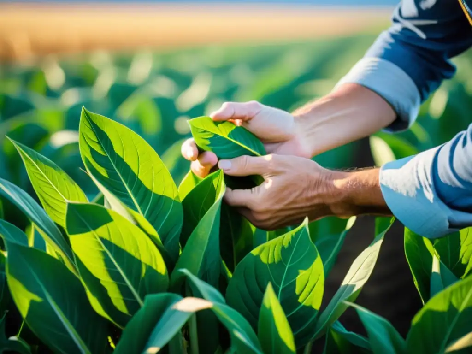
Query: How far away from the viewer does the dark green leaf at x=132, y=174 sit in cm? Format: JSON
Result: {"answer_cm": 105.7}
